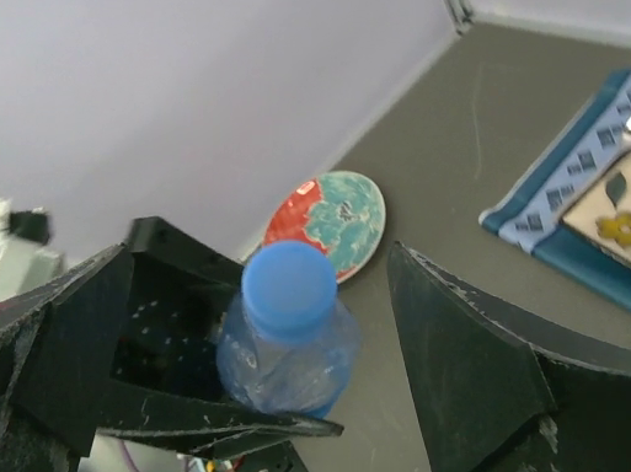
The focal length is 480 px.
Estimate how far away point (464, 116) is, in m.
0.759
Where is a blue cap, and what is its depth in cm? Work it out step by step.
Position in the image: (289, 279)
Endpoints: (289, 241), (289, 344)
Apparent span = 344 − 241 = 103 px
Actual span ≈ 3.4 cm
Distance = focal length × actual span / apparent span = 480 × 3.4 / 103 = 15.8 cm
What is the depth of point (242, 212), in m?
0.903
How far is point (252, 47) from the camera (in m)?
0.778
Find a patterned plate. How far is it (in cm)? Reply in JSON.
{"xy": [336, 214], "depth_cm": 77.5}
